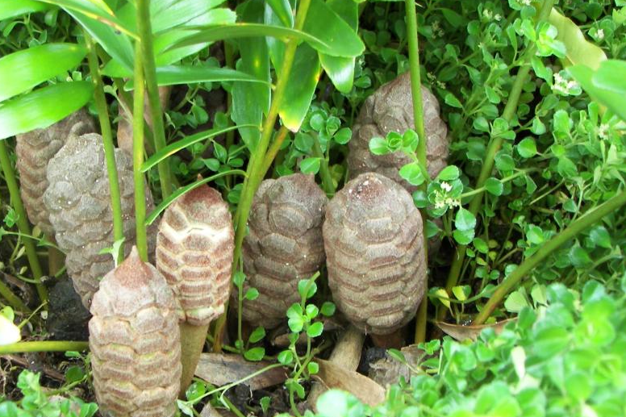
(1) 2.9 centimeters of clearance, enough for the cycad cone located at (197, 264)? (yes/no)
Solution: No.
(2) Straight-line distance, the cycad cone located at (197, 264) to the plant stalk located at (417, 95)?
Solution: 18.1 centimeters.
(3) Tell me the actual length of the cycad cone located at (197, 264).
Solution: 12.4 centimeters.
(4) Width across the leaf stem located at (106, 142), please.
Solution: 0.6 centimeters.
